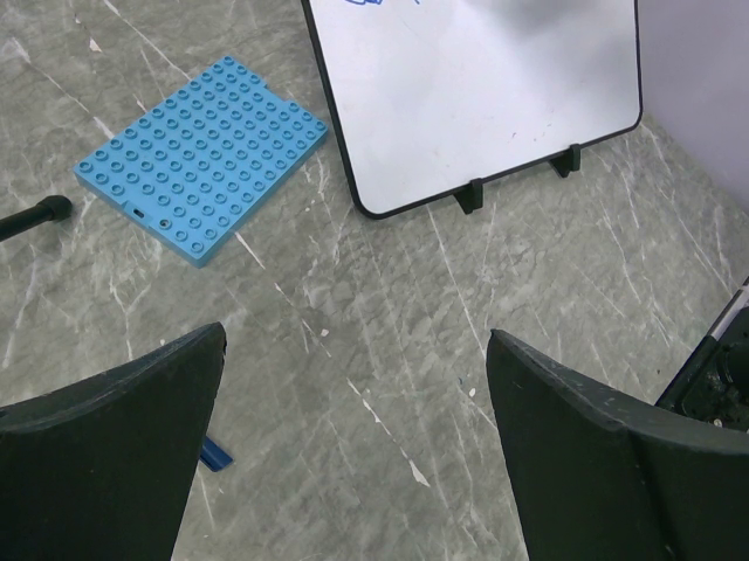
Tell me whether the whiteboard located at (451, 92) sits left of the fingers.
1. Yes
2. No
2
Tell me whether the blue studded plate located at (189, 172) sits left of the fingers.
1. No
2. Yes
2
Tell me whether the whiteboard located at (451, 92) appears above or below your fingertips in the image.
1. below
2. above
2
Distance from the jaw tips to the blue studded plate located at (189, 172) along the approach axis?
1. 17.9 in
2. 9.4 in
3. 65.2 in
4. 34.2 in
2
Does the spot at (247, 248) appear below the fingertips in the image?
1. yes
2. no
2
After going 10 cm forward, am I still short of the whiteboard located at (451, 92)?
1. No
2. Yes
2
